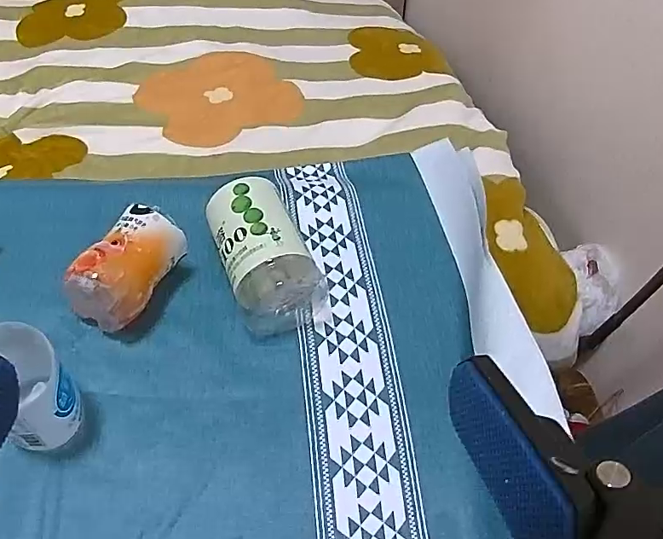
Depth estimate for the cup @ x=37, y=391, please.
26.0cm.
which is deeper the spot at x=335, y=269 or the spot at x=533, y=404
The spot at x=335, y=269.
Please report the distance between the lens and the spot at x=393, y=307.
41.3cm.
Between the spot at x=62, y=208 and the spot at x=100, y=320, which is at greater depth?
The spot at x=62, y=208.
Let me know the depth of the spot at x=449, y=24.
120.2cm.
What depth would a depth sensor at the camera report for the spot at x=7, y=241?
38.9cm.
